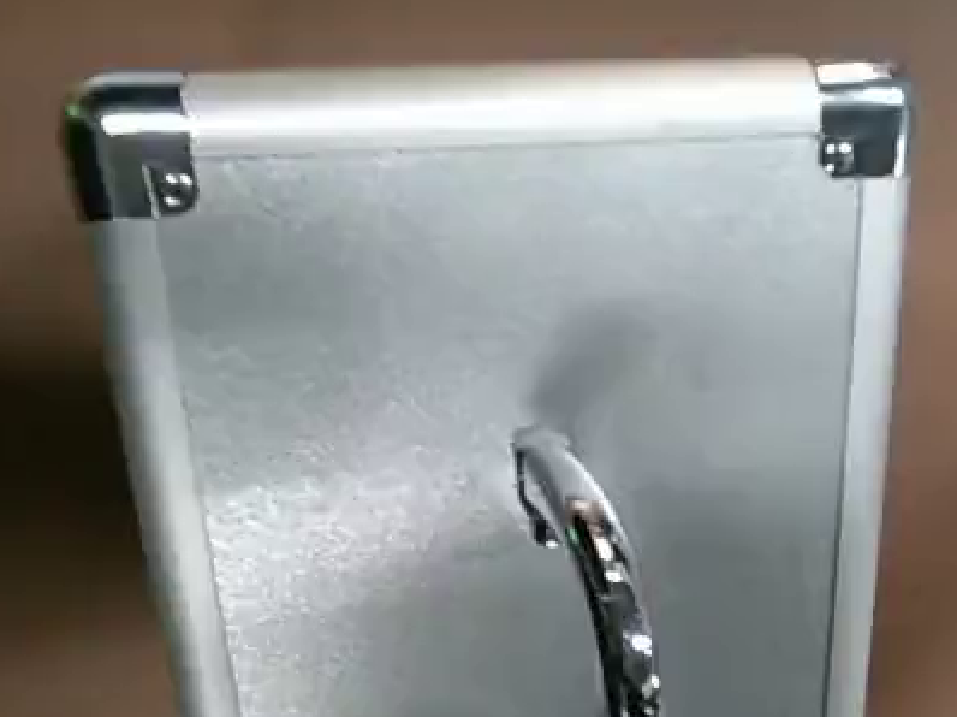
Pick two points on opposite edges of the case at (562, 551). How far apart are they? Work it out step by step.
True size ≈ 15.0 cm
Opposite edges: (151, 562), (877, 543)
Apparent size = sqrt((877 - 151)^2 + (562 - 543)^2) = 726 px
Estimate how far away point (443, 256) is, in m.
0.169
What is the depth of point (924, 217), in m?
0.346
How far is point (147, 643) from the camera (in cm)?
35.0
